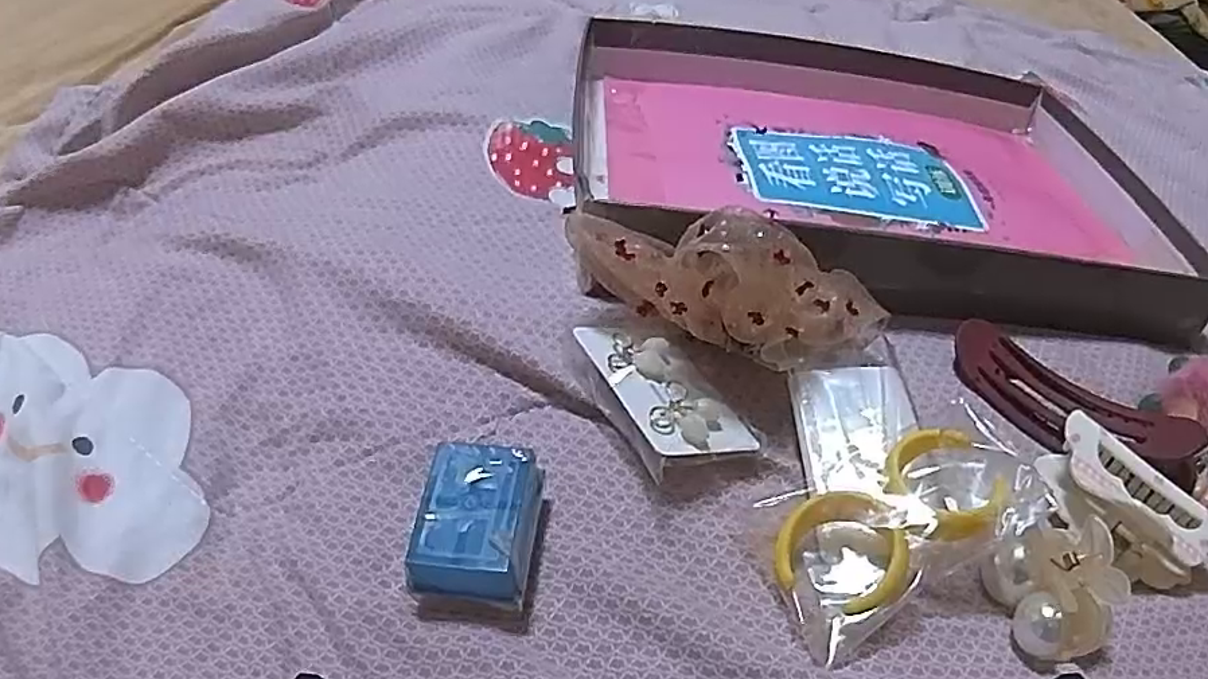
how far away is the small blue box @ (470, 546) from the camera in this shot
The small blue box @ (470, 546) sits about 8.3in away.

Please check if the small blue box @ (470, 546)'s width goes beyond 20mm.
Yes.

